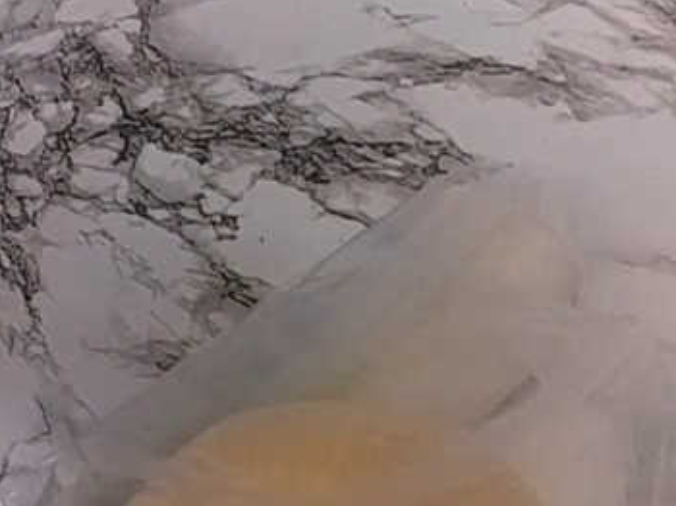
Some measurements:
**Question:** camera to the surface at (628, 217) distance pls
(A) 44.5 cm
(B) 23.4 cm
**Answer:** (B) 23.4 cm

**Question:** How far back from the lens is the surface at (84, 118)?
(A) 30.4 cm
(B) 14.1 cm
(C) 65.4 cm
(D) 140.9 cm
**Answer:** (A) 30.4 cm

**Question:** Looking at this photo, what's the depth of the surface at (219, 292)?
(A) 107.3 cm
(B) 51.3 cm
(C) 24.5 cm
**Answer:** (C) 24.5 cm

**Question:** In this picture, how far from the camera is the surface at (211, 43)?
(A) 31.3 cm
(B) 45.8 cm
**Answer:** (A) 31.3 cm

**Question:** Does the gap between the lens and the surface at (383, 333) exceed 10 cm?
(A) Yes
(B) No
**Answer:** (A) Yes

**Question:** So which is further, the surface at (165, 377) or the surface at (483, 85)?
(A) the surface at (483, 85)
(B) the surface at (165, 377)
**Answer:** (A) the surface at (483, 85)

